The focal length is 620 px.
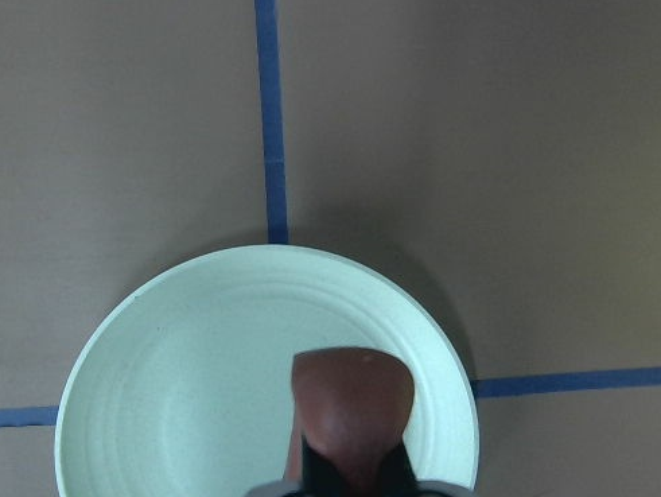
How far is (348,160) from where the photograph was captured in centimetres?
30.5

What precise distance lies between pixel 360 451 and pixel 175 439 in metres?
0.205

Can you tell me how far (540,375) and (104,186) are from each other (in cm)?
24.1

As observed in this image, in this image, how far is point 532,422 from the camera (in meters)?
0.335

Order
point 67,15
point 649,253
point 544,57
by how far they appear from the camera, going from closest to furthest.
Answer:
point 67,15 → point 544,57 → point 649,253

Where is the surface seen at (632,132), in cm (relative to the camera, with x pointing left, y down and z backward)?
(-15.1, -5.8, -31.7)

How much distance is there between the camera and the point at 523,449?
1.104ft

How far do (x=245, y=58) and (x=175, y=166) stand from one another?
0.062 metres

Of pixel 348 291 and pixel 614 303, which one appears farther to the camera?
pixel 614 303

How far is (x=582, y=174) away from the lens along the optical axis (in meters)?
0.318

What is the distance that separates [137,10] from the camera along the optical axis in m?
0.285

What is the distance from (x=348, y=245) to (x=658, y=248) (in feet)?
0.527

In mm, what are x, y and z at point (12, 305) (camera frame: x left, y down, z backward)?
(156, 28, -300)

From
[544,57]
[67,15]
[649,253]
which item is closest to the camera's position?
[67,15]

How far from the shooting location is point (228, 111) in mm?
296

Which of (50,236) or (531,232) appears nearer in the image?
(50,236)

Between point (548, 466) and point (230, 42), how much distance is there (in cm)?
27.3

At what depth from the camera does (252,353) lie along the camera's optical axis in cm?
31.1

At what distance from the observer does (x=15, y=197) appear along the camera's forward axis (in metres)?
0.292

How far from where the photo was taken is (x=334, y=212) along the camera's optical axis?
309mm

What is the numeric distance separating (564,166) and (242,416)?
0.205 meters

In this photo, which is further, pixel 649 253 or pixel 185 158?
pixel 649 253

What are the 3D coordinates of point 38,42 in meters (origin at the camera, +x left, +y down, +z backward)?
(0.137, -0.097, -0.283)
